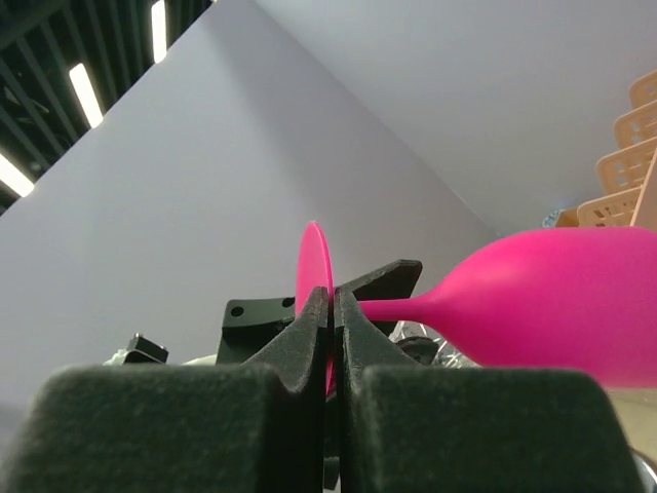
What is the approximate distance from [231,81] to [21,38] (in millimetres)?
1843

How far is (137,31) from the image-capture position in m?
2.61

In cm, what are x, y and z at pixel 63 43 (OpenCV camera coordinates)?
(-150.4, -114.9, 219.9)

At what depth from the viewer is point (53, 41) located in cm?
213.0

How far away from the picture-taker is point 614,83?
0.59 m

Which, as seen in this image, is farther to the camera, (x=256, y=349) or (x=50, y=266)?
(x=50, y=266)

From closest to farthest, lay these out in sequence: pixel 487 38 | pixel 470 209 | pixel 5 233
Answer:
pixel 487 38
pixel 5 233
pixel 470 209

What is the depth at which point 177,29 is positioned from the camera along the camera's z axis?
9.695 feet

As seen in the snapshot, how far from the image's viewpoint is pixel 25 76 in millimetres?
2153

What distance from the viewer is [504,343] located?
0.528 ft

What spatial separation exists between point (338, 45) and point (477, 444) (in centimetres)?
94.8

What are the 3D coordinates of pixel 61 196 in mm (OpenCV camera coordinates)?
(-520, -105, 755)

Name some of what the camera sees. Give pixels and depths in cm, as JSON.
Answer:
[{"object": "bowl", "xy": [554, 308], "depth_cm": 15.6}]

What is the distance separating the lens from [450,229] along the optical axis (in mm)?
1024

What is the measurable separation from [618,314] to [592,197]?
75.4cm

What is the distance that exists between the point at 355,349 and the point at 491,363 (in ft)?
0.34

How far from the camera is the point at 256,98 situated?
34.68 inches

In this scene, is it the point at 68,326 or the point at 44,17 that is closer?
the point at 68,326
